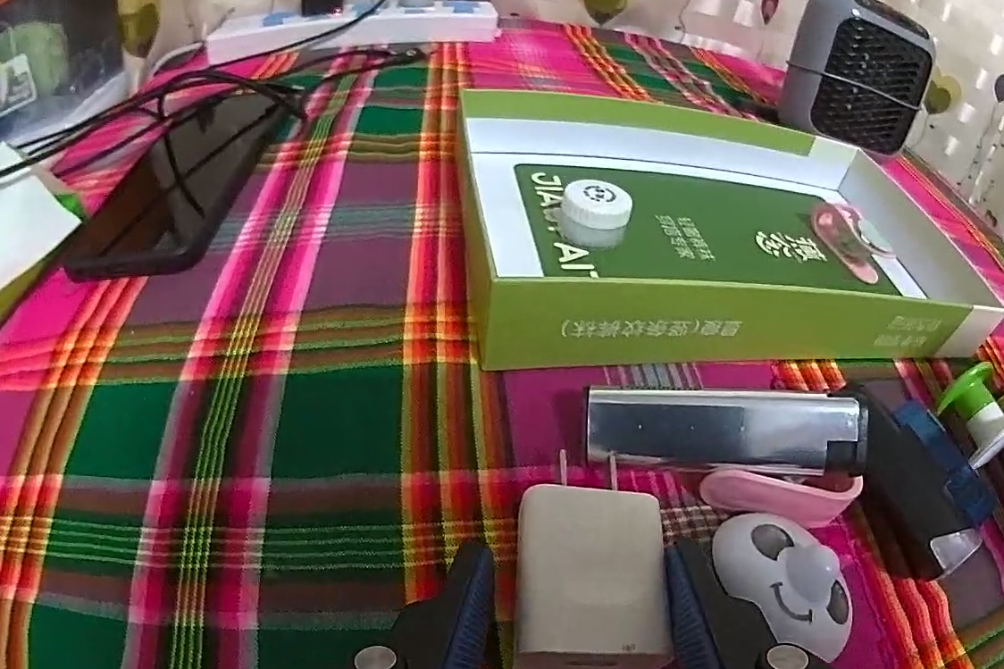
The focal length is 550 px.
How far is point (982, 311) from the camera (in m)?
0.193
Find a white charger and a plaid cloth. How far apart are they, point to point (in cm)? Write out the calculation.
White charger: at (592, 609), depth ≈ 10.6 cm
Plaid cloth: at (210, 472), depth ≈ 12.6 cm
Gap across the image ≈ 10.5 cm
Depth gap = 12.6 − 10.6 = 2.0 cm
Total distance = √(gap across the image² + depth gap²) = √(10.5² + 2.0²) = 10.7 cm
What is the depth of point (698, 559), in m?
0.107
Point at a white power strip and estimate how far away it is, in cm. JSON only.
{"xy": [464, 20], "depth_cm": 36.3}
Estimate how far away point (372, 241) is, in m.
0.192
